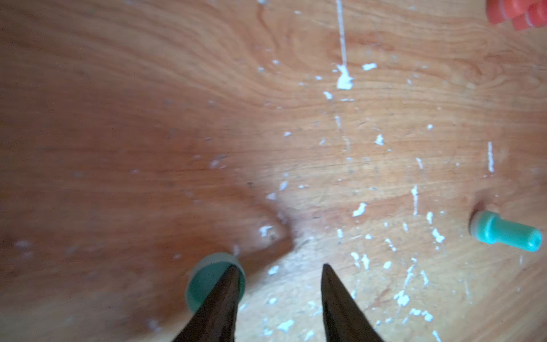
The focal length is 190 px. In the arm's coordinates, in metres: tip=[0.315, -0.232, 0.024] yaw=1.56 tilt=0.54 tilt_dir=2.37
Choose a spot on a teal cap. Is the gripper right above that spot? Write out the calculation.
Teal cap: at (491, 229)
Going straight down, the gripper lands at: (269, 263)
Offset right in the image: about 0.194 m
Offset up in the image: about -0.006 m, after correcting for the viewing angle (in raw pixels, the point is above the landing spot)
Image right, in the arm's axes = (cos(yaw), sin(yaw)) = (cos(1.56), sin(1.56)) = (0.011, 1.000)
Image up, in the arm's axes = (-sin(yaw), cos(yaw)) = (-1.000, 0.011)
Move = offset right * image right + offset up * image up = 0.194 * (0.011, 1.000) + (-0.006) * (-1.000, 0.011) = (0.008, 0.194) m
Target = tip + move = (0.315, -0.232) + (0.008, 0.194) = (0.323, -0.038) m
Length of the move = sqrt(0.008^2 + 0.194^2) = 0.194 m
Lined up (within 0.02 m)? 0.194 >= 0.02, so no
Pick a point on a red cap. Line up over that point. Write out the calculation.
Red cap: at (500, 12)
Going straight down, the gripper lands at: (269, 263)
Offset right in the image: about 0.193 m
Offset up in the image: about 0.160 m
Image right, in the arm's axes = (cos(yaw), sin(yaw)) = (cos(1.56), sin(1.56)) = (0.011, 1.000)
Image up, in the arm's axes = (-sin(yaw), cos(yaw)) = (-1.000, 0.011)
Move = offset right * image right + offset up * image up = 0.193 * (0.011, 1.000) + 0.160 * (-1.000, 0.011) = (-0.158, 0.195) m
Target = tip + move = (0.315, -0.232) + (-0.158, 0.195) = (0.157, -0.037) m
Length of the move = sqrt((-0.158)^2 + 0.195^2) = 0.251 m
Already lined up (within 0.02 m)? 0.251 >= 0.02, so no
